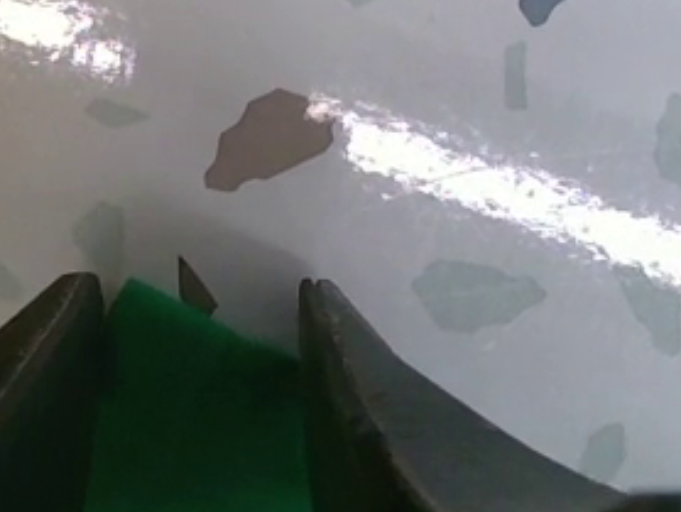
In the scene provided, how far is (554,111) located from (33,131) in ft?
0.270

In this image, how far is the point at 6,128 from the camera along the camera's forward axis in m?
0.144

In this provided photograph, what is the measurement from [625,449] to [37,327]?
0.100 metres

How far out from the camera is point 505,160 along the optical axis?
0.506 feet

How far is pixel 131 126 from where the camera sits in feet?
0.479

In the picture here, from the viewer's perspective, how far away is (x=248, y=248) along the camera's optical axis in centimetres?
15.2

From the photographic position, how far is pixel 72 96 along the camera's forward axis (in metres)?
0.144

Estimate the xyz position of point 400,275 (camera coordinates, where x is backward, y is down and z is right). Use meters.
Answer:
(-0.156, 0.003, 0.009)

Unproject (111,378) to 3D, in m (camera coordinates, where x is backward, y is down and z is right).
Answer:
(-0.153, 0.019, -0.037)

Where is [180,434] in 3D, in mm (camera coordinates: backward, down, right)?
(-156, 28, -26)

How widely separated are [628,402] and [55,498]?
96 millimetres

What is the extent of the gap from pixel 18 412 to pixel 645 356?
0.107m

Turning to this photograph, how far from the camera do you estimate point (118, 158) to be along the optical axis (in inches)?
5.78

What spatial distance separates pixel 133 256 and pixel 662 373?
0.290 feet

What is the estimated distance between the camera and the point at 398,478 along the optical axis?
7.8 centimetres

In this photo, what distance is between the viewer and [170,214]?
0.150 metres

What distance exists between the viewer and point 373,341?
0.117m
